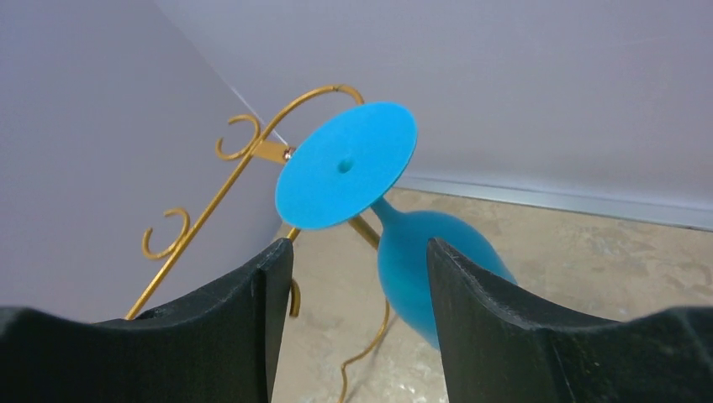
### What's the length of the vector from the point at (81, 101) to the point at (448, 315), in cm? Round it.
51 centimeters

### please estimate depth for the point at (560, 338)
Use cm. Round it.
5 centimeters

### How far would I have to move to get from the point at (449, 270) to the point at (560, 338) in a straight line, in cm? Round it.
6 centimeters

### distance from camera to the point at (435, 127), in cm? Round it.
46 centimeters

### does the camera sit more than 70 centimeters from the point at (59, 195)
No

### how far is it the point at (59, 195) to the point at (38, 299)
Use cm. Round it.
13 centimeters

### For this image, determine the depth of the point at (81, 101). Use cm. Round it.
43 centimeters

